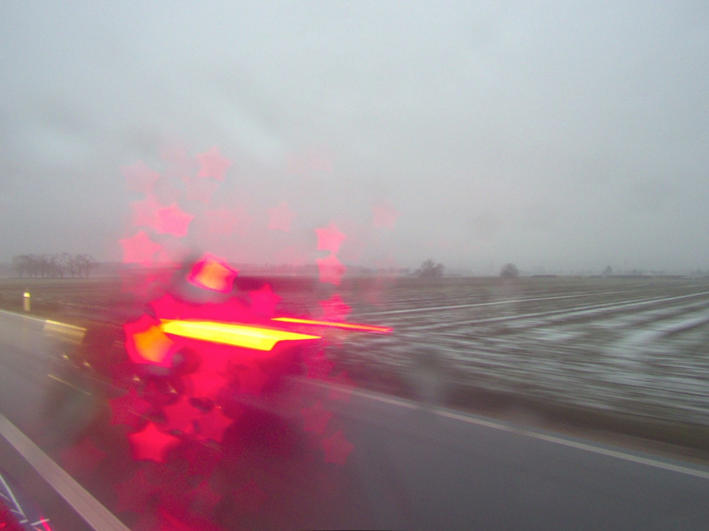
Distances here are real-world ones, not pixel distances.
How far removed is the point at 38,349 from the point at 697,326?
88.5 ft

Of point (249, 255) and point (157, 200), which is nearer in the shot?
point (157, 200)

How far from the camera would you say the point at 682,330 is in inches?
794

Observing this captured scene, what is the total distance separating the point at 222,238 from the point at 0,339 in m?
10.6

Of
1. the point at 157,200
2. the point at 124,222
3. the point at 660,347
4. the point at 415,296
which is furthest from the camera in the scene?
the point at 415,296

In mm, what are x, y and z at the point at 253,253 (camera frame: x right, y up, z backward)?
(-806, 91, -3515)

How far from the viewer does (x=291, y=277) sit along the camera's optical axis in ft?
11.1

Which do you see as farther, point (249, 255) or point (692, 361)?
point (692, 361)

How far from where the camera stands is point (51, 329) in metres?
12.5

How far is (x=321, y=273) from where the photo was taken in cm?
317

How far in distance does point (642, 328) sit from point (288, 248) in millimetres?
23564

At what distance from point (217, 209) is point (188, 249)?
55 centimetres

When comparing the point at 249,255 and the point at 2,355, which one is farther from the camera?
the point at 2,355

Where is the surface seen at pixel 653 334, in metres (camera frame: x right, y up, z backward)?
(13.00, -2.91, -19.26)

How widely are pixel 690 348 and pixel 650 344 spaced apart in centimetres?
131

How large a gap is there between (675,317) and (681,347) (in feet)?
47.9

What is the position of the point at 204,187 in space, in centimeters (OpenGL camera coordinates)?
(-108, 54, -316)

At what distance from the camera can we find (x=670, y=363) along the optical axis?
12599mm

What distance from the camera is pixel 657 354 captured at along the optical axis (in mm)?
14122

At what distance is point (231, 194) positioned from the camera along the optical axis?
9.87 feet

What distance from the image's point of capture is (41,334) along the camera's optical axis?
37.6 feet

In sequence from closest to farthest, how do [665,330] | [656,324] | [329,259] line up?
[329,259], [665,330], [656,324]

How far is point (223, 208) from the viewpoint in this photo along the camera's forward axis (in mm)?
2917
